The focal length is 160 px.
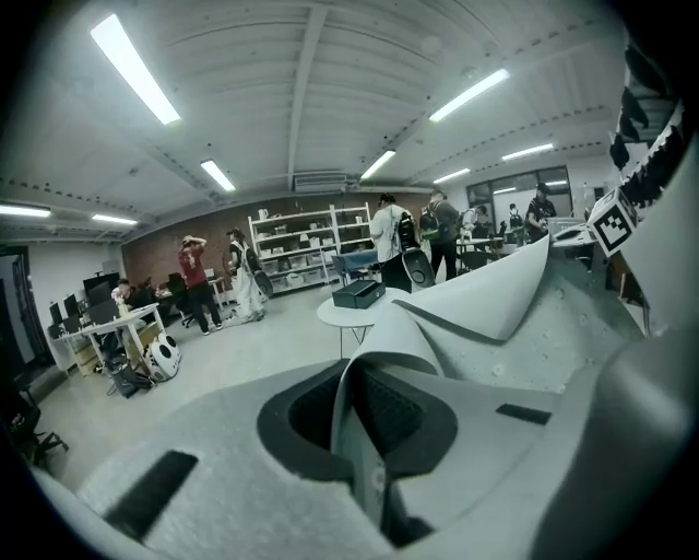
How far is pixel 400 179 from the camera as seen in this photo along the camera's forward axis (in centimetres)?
476.4

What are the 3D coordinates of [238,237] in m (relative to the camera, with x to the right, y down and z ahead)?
(-1.764, -0.650, 2.310)

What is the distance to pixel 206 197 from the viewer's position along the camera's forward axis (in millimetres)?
2724

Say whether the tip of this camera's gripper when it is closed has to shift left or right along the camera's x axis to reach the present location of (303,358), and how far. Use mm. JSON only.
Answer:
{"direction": "left", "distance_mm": 448}

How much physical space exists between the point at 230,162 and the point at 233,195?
1504mm

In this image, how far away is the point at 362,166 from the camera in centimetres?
363.8

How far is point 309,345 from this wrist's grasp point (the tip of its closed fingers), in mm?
1762

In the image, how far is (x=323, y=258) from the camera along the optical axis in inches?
152.43

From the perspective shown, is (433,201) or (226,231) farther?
(226,231)

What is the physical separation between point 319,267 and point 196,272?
261.5 cm

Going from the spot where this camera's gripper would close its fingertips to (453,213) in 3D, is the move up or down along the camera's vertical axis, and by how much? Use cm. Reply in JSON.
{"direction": "up", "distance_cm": 98.8}

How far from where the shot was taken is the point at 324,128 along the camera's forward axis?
79.42 inches

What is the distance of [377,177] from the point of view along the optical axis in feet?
14.65

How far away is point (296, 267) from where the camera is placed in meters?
3.81

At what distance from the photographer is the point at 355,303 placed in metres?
0.77

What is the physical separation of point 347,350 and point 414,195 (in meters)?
5.44

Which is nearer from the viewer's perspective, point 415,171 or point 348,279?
point 348,279

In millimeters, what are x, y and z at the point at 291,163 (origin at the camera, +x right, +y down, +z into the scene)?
(-1077, -2147, 2612)

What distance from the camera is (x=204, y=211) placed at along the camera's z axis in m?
3.23

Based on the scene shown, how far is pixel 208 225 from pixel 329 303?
4.55 metres

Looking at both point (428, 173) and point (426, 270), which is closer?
point (426, 270)

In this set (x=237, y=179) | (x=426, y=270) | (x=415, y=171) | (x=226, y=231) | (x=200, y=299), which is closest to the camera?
(x=426, y=270)

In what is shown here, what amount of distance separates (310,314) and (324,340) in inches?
34.07

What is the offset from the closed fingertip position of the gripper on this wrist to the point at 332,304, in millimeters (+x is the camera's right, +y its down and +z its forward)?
(-97, 90, 781)

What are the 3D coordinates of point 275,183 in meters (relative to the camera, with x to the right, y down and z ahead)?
(-1.795, -2.345, 3.522)

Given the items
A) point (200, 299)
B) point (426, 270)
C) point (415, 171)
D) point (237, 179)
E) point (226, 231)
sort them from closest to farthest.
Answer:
point (426, 270), point (200, 299), point (237, 179), point (226, 231), point (415, 171)

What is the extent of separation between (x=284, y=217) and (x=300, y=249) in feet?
2.83
